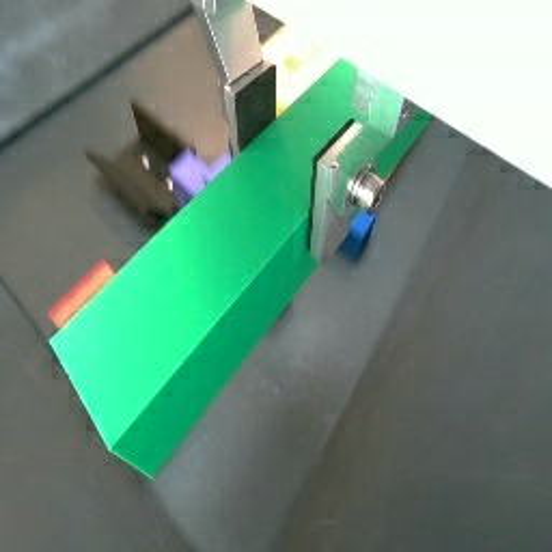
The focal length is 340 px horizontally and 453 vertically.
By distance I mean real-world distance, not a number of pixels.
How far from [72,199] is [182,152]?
15.9cm

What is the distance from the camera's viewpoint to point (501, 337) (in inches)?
10.48

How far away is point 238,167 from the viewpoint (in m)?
0.127

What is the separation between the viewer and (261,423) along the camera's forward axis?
1.079 feet

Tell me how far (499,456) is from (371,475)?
0.089 metres

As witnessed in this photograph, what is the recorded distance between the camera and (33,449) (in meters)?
0.273

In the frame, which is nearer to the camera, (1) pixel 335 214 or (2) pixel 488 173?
(1) pixel 335 214

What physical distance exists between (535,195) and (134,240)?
45.3 cm

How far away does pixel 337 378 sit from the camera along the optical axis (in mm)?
348

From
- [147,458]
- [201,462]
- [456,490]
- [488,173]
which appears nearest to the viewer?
[147,458]

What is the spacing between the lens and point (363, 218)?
388mm

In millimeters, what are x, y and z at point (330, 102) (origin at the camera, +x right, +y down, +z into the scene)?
(26, -55, 143)

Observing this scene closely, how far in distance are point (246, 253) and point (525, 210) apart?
14.19 inches

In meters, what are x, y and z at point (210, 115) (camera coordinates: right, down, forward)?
(-0.092, -0.186, 0.519)

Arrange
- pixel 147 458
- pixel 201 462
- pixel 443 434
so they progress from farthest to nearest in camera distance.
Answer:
pixel 201 462, pixel 443 434, pixel 147 458

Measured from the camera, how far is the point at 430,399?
27.1cm

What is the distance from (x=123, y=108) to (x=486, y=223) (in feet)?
1.691

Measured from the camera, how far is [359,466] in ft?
0.900

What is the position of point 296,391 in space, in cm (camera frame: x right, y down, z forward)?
(2.7, 8.8, 34.3)

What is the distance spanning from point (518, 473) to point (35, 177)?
574 mm

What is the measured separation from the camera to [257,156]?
0.426 feet

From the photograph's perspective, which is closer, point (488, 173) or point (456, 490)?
point (456, 490)

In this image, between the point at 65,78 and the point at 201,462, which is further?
the point at 65,78
